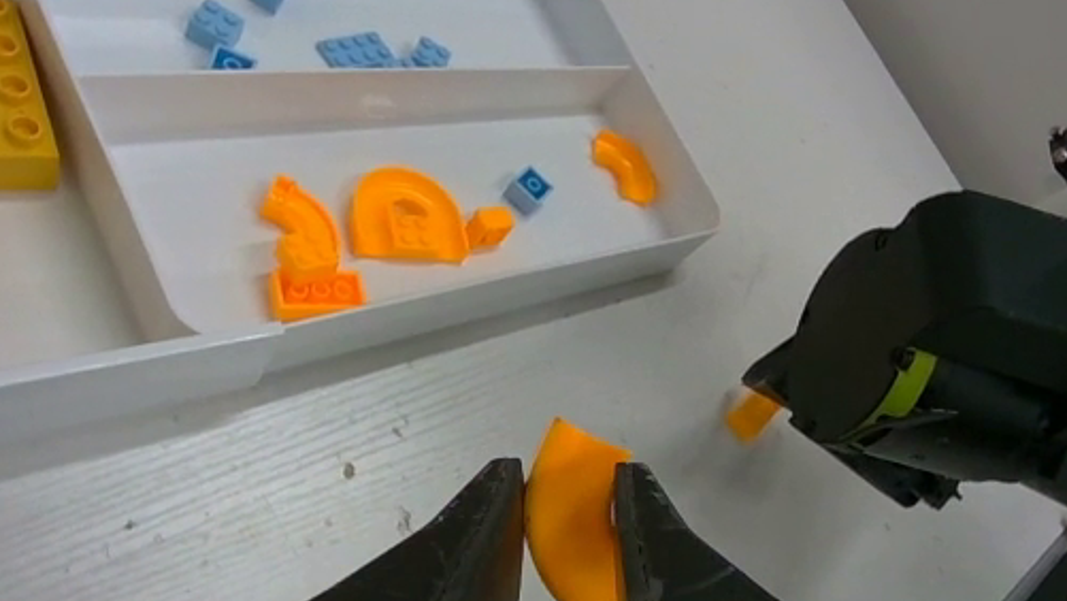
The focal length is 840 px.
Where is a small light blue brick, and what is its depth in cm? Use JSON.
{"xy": [346, 52], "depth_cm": 36.6}
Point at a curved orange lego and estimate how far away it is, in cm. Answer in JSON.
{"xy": [569, 499], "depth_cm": 14.9}
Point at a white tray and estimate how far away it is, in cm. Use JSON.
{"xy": [105, 297], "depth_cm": 27.2}
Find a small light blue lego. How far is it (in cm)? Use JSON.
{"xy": [214, 24], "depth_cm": 32.5}
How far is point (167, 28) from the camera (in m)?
0.323
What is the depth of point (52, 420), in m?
0.241
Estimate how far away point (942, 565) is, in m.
0.459
